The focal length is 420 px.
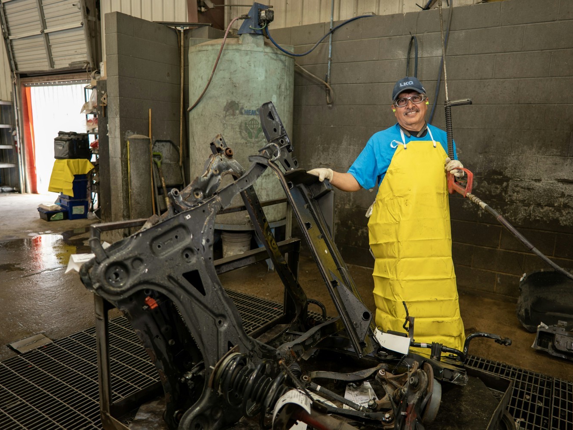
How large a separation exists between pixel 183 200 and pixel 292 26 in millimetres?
3658

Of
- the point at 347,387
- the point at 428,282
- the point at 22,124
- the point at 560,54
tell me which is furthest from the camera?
the point at 22,124

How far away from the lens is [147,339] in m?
1.52

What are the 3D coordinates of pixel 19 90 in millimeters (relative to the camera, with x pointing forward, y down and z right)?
(8114, -2376, -5095)

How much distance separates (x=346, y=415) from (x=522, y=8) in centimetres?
353

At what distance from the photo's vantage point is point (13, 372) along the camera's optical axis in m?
2.42

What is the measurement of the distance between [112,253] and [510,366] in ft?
8.14

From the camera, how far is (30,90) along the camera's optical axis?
819 centimetres

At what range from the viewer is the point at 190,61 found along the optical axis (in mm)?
4263

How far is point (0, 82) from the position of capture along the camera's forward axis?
8.49 m

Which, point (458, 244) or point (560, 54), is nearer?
point (560, 54)

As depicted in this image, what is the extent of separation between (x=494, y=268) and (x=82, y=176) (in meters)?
5.62

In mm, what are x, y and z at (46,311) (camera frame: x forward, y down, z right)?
(3247, 738, -1837)

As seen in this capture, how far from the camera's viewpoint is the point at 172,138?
16.9 feet

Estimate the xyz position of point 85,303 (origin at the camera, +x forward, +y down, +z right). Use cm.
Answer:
(342, 72, -162)

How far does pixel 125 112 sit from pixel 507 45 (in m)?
3.82

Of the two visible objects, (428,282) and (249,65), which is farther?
(249,65)

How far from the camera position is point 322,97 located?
449cm

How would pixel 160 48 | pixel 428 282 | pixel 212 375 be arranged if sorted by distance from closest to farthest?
pixel 212 375, pixel 428 282, pixel 160 48

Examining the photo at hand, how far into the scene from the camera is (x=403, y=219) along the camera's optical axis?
2.28 m

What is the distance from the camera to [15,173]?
875 cm

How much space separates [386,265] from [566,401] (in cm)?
119

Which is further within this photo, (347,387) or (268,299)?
(268,299)
